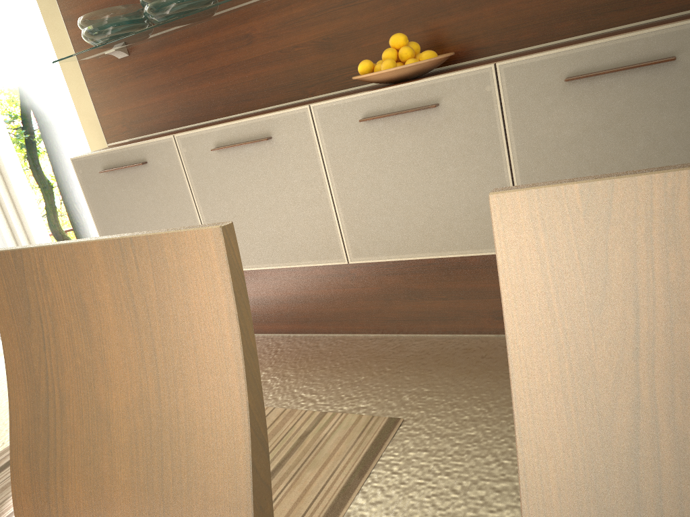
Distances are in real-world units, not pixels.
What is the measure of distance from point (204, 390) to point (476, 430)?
56.9 inches

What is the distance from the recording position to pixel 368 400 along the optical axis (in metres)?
2.13

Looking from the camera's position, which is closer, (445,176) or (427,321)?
(445,176)

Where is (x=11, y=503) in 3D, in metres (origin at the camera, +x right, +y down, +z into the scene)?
(-1.14, 0.84, 2.04)

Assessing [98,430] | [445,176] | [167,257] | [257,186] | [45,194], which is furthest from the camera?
[45,194]

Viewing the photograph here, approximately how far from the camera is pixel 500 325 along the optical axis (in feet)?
7.68

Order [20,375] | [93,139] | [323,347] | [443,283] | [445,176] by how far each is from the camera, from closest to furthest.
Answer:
[20,375] → [445,176] → [443,283] → [323,347] → [93,139]

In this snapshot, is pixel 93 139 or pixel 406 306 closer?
pixel 406 306

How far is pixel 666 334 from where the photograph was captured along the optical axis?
36 centimetres

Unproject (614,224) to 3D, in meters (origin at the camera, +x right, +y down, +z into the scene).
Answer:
(0.16, -0.02, 0.36)

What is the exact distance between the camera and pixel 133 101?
2.75 meters

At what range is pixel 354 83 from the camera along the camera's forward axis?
2.24 m

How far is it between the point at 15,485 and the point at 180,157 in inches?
69.4

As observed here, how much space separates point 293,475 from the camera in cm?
182

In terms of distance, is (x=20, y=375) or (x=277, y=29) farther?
(x=277, y=29)

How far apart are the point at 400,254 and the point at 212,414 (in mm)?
1526

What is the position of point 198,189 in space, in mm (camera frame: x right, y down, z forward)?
(-568, -268, 2314)

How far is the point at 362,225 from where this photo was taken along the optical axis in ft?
6.72

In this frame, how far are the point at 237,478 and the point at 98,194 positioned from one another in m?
2.32

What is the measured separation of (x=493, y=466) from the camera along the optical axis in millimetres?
1656

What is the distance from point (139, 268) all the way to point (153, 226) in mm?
2039

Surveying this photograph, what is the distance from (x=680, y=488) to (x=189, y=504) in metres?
0.40

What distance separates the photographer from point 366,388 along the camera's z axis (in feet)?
7.27
